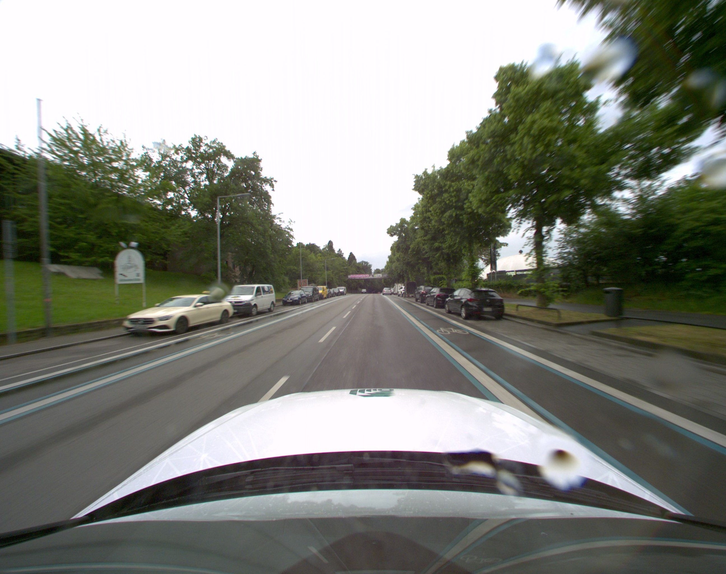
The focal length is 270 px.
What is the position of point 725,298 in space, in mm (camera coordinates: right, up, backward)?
(12652, -451, -9625)

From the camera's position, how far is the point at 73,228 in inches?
834

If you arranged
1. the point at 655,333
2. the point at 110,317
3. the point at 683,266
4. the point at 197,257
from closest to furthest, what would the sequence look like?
the point at 655,333
the point at 110,317
the point at 683,266
the point at 197,257

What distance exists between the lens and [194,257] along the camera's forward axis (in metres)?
36.2

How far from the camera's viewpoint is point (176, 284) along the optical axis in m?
27.3

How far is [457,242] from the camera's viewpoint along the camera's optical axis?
65.1ft

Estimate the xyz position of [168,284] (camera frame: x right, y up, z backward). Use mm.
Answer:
(-19478, 57, -26510)

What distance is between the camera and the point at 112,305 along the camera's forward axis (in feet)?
47.2

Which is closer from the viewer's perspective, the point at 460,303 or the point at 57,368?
the point at 57,368

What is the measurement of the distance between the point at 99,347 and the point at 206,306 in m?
4.11

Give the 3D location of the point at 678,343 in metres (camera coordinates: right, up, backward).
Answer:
(6.56, -1.22, -5.75)

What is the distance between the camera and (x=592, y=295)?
49.2 feet

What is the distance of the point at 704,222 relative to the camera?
36.0 ft

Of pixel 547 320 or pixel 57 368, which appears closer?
pixel 57 368

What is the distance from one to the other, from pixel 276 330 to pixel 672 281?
1845 cm

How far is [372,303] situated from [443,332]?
14986mm

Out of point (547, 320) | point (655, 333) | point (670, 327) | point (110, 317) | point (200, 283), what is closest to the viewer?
point (655, 333)

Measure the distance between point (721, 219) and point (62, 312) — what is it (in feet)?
88.6

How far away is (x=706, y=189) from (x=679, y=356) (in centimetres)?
1276

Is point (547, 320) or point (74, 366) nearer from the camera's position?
point (74, 366)

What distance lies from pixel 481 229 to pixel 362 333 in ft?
51.6

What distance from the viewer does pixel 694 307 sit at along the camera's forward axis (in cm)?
1019

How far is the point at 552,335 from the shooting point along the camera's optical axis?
8128mm
